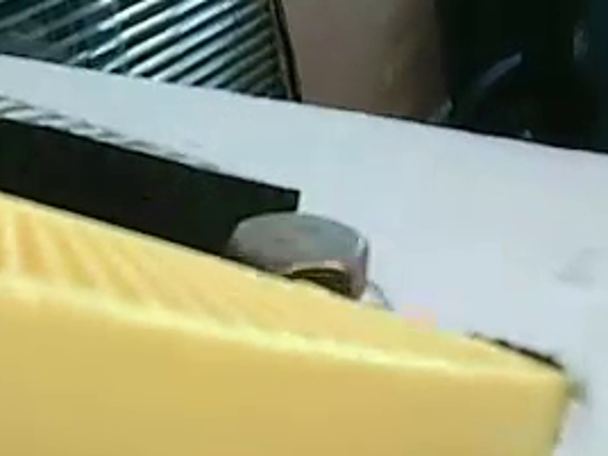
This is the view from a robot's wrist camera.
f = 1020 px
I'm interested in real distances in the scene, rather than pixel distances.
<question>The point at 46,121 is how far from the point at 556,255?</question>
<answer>around 28.7 cm</answer>
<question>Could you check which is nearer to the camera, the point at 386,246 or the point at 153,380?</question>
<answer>the point at 153,380</answer>
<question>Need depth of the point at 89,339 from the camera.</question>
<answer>around 6.7 cm</answer>
